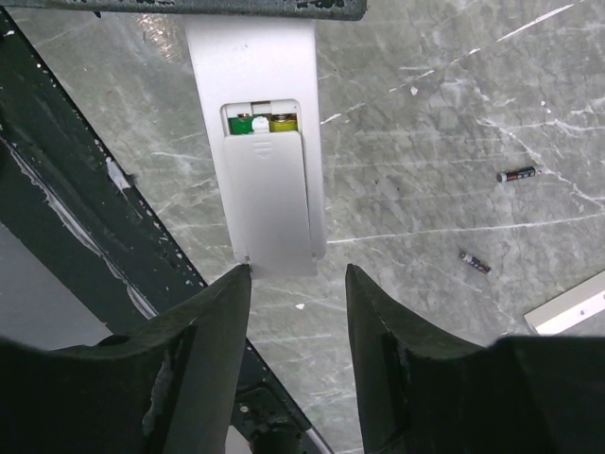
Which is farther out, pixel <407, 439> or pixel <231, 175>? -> Pixel <231, 175>
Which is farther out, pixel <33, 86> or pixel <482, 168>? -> Pixel <482, 168>
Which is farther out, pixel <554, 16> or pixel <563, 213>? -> Pixel <563, 213>
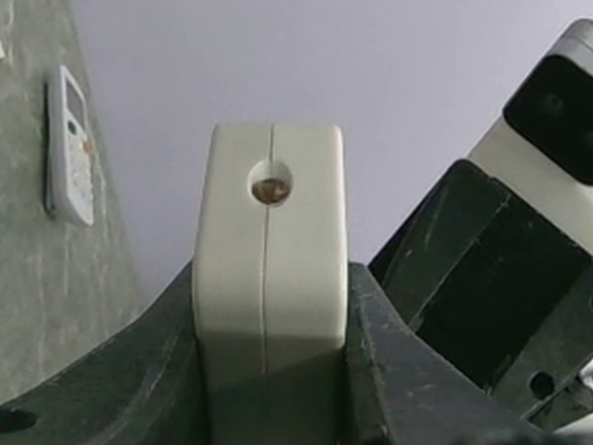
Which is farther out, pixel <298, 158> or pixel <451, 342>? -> Pixel <451, 342>
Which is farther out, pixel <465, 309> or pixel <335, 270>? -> Pixel <465, 309>
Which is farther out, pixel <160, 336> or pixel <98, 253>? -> Pixel <98, 253>
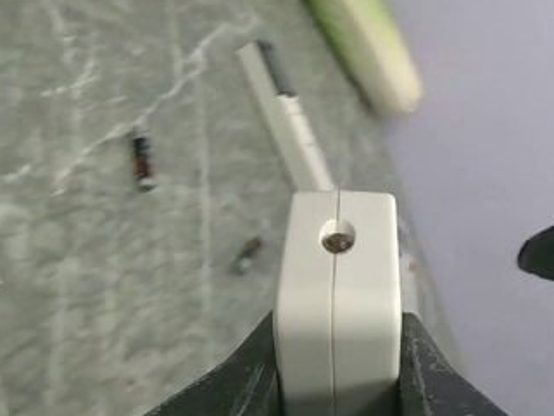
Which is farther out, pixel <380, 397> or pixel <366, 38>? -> Pixel <366, 38>
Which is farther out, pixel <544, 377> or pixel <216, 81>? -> Pixel <544, 377>
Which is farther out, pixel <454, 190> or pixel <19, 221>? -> Pixel <454, 190>
